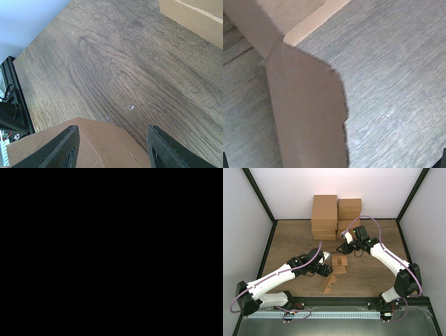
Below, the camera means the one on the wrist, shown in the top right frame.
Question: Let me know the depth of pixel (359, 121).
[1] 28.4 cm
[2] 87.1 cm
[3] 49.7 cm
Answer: [1] 28.4 cm

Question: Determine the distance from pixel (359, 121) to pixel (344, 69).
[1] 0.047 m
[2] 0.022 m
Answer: [1] 0.047 m

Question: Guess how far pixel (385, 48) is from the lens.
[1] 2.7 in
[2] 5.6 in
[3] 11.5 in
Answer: [3] 11.5 in

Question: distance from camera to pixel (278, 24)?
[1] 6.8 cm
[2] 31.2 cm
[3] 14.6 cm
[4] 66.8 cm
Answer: [3] 14.6 cm

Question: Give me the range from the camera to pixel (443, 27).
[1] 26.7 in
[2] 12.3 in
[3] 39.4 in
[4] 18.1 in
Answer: [2] 12.3 in

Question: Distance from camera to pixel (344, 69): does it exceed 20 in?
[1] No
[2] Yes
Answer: [1] No

